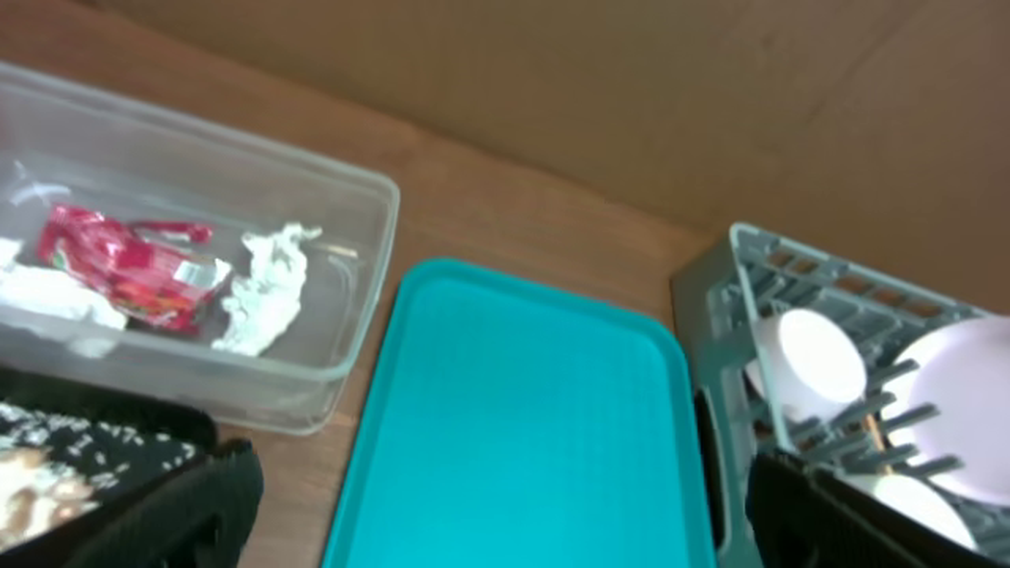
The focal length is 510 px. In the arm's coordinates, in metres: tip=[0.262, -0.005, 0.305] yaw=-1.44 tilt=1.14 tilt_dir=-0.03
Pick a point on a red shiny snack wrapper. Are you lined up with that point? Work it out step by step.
Red shiny snack wrapper: at (160, 281)
Going straight down, the gripper lands: below the image
Error right in the image: about -0.177 m
Error up in the image: about 0.206 m
Image right, in the arm's axes = (cos(yaw), sin(yaw)) = (cos(-1.44), sin(-1.44)) = (0.130, -0.991)
Image up, in the arm's axes = (-sin(yaw), cos(yaw)) = (0.991, 0.130)
Move = error right * image right + error up * image up = -0.177 * (0.130, -0.991) + 0.206 * (0.991, 0.130) = (0.181, 0.202) m
Target = tip + move = (0.262, -0.005) + (0.181, 0.202) = (0.443, 0.197) m
Distance to move = sqrt(0.181^2 + 0.202^2) = 0.271 m
Lined up (within 0.02 m)? 0.271 >= 0.02, so no
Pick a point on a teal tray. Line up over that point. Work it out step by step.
Teal tray: at (524, 467)
Going straight down, the gripper lands: below the image
Error right in the image: about 0.130 m
Error up in the image: about 0.109 m
Image right, in the arm's axes = (cos(yaw), sin(yaw)) = (cos(-1.44), sin(-1.44)) = (0.130, -0.991)
Image up, in the arm's axes = (-sin(yaw), cos(yaw)) = (0.991, 0.130)
Move = error right * image right + error up * image up = 0.130 * (0.130, -0.991) + 0.109 * (0.991, 0.130) = (0.125, -0.115) m
Target = tip + move = (0.262, -0.005) + (0.125, -0.115) = (0.387, -0.120) m
Distance to move = sqrt(0.125^2 + (-0.115)^2) = 0.170 m
Already lined up (within 0.02 m)? 0.170 >= 0.02, so no
